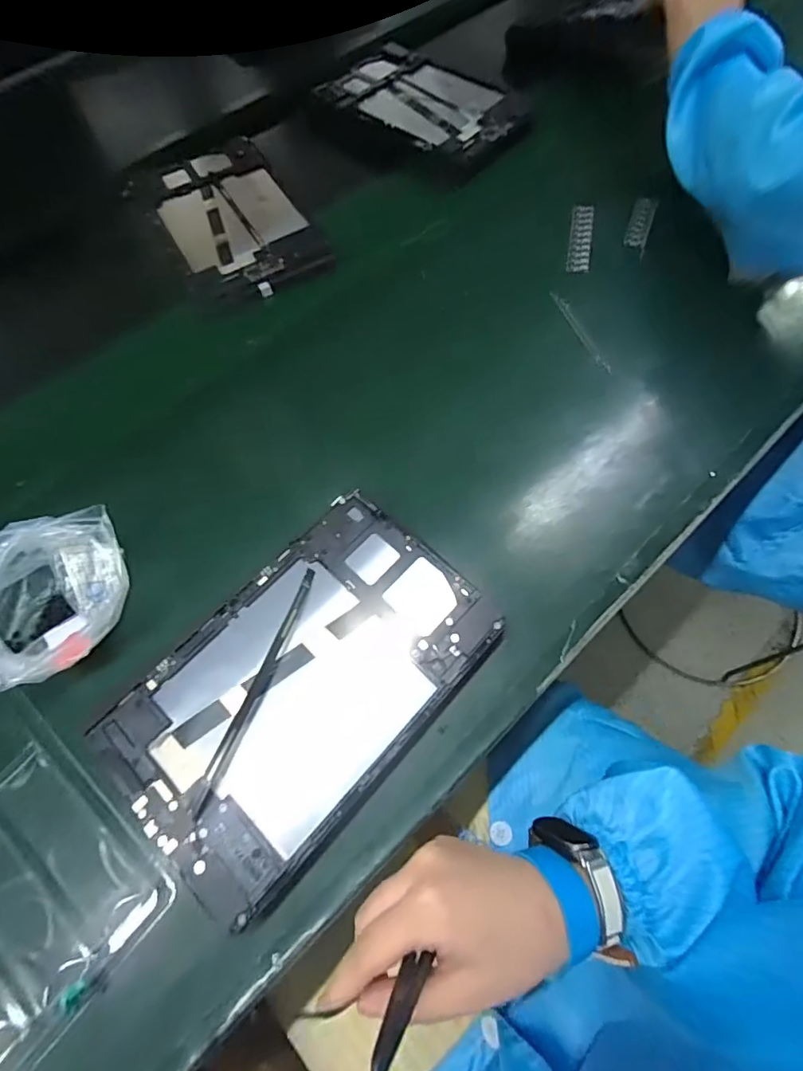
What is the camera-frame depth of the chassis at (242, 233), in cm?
54.5
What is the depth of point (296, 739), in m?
0.319
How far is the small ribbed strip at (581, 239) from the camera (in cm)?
52.4
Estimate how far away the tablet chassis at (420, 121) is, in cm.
61.0
